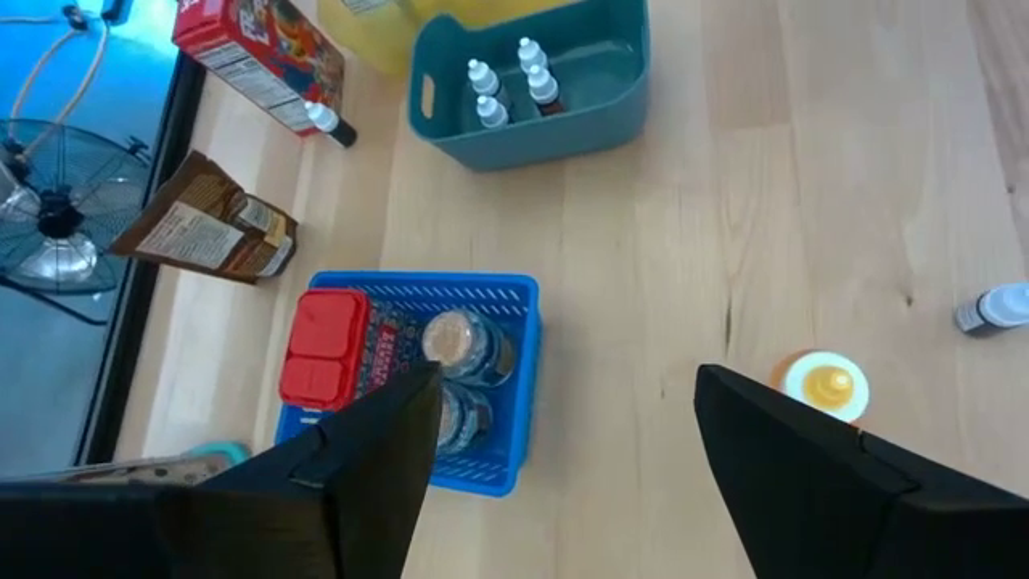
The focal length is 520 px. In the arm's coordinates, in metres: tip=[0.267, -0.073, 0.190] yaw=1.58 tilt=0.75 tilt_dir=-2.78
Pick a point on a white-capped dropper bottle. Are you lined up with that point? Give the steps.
White-capped dropper bottle: at (991, 314)
Going straight down, the gripper lands at: (650, 445)
Offset right in the image: about 0.154 m
Offset up in the image: about 0.050 m
Image right, in the arm's axes = (cos(yaw), sin(yaw)) = (cos(1.58), sin(1.58)) = (-0.009, 1.000)
Image up, in the arm's axes = (-sin(yaw), cos(yaw)) = (-1.000, -0.009)
Move = offset right * image right + offset up * image up = 0.154 * (-0.009, 1.000) + 0.050 * (-1.000, -0.009) = (-0.051, 0.154) m
New position = tip + move = (0.267, -0.073) + (-0.051, 0.154) = (0.216, 0.081) m
Distance to move = sqrt((-0.051)^2 + 0.154^2) = 0.162 m
Lined up (within 0.02 m)? 0.162 >= 0.02, so no
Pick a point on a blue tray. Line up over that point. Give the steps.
Blue tray: at (476, 472)
Going straight down, the gripper lands at: (650, 445)
Offset right in the image: about -0.090 m
Offset up in the image: about -0.014 m
Image right, in the arm's axes = (cos(yaw), sin(yaw)) = (cos(1.58), sin(1.58)) = (-0.009, 1.000)
Image up, in the arm's axes = (-sin(yaw), cos(yaw)) = (-1.000, -0.009)
Move = offset right * image right + offset up * image up = -0.090 * (-0.009, 1.000) + (-0.014) * (-1.000, -0.009) = (0.015, -0.090) m
New position = tip + move = (0.267, -0.073) + (0.015, -0.090) = (0.282, -0.163) m
Distance to move = sqrt(0.015^2 + (-0.090)^2) = 0.091 m
Lined up to begin with (within 0.02 m)? 0.091 >= 0.02, so no
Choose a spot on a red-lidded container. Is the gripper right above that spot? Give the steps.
Red-lidded container: at (356, 338)
Going straight down, the gripper lands at: (650, 445)
Offset right in the image: about -0.142 m
Offset up in the image: about 0.052 m
Image right, in the arm's axes = (cos(yaw), sin(yaw)) = (cos(1.58), sin(1.58)) = (-0.009, 1.000)
Image up, in the arm's axes = (-sin(yaw), cos(yaw)) = (-1.000, -0.009)
Move = offset right * image right + offset up * image up = -0.142 * (-0.009, 1.000) + 0.052 * (-1.000, -0.009) = (-0.051, -0.142) m
New position = tip + move = (0.267, -0.073) + (-0.051, -0.142) = (0.216, -0.215) m
Distance to move = sqrt((-0.051)^2 + (-0.142)^2) = 0.151 m
Lined up (within 0.02 m)? 0.151 >= 0.02, so no
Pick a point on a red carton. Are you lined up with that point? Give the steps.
Red carton: at (251, 39)
Going straight down, the gripper lands at: (650, 445)
Offset right in the image: about -0.240 m
Offset up in the image: about 0.270 m
Image right, in the arm's axes = (cos(yaw), sin(yaw)) = (cos(1.58), sin(1.58)) = (-0.009, 1.000)
Image up, in the arm's axes = (-sin(yaw), cos(yaw)) = (-1.000, -0.009)
Move = offset right * image right + offset up * image up = -0.240 * (-0.009, 1.000) + 0.270 * (-1.000, -0.009) = (-0.268, -0.242) m
New position = tip + move = (0.267, -0.073) + (-0.268, -0.242) = (-0.001, -0.315) m
Distance to move = sqrt((-0.268)^2 + (-0.242)^2) = 0.361 m
Lined up (within 0.02 m)? 0.361 >= 0.02, so no
